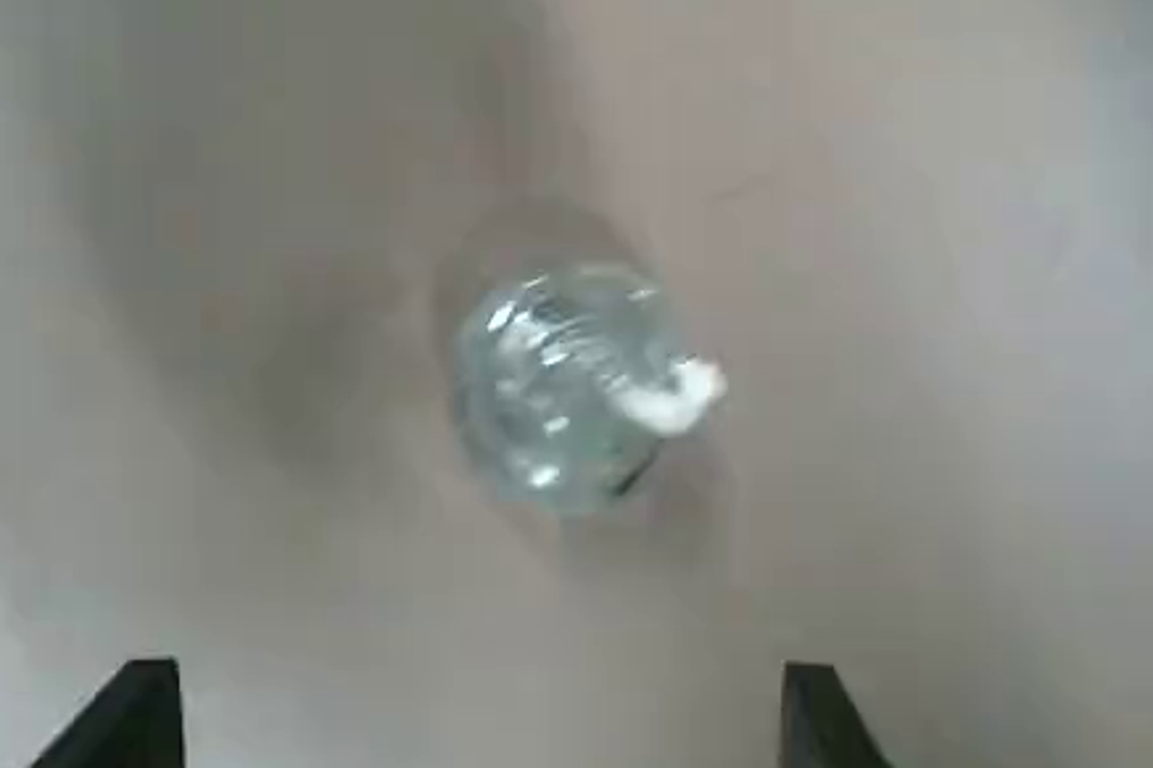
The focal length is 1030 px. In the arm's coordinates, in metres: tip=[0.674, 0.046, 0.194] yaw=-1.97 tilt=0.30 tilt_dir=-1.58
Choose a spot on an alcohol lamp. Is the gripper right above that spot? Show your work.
Alcohol lamp: at (558, 386)
Spot straight below the gripper: (368, 492)
Error right in the picture ≈ 0.065 m
Error up in the picture ≈ 0.034 m
Picture right, in the arm's axes = (cos(yaw), sin(yaw)) = (cos(-1.97), sin(-1.97)) = (-0.389, -0.921)
Picture up, in the arm's axes = (-sin(yaw), cos(yaw)) = (0.921, -0.389)
Move = error right · picture right + error up · picture up = 0.065 · (-0.389, -0.921) + 0.034 · (0.921, -0.389) = (0.006, -0.073) m
Target = tip + move = (0.674, 0.046) + (0.006, -0.073) = (0.680, -0.027) m
Length of the move = √(0.006² + (-0.073)²) = 0.073 m
Lined up (within 0.02 m)? 0.073 ≥ 0.02, so no
